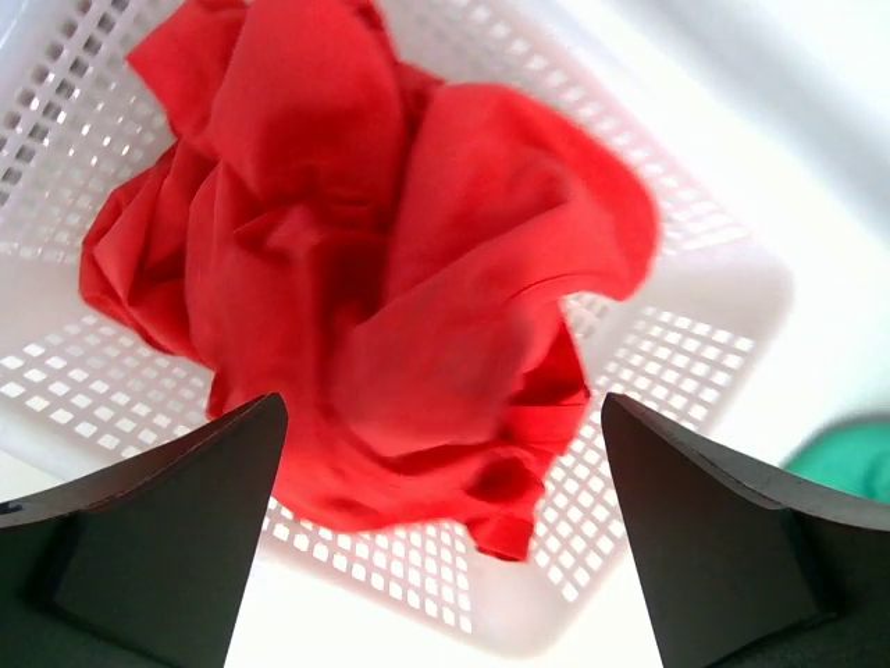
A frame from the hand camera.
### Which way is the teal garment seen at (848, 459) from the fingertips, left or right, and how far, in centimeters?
29.4 to the right

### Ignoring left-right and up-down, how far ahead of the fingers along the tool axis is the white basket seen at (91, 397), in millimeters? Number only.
57

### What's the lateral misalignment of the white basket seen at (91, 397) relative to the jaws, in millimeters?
164 to the left

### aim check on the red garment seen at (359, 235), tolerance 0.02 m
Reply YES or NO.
NO

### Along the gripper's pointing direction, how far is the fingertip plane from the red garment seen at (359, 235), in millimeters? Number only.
94

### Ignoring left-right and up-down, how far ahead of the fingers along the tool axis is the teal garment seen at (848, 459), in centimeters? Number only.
10.2

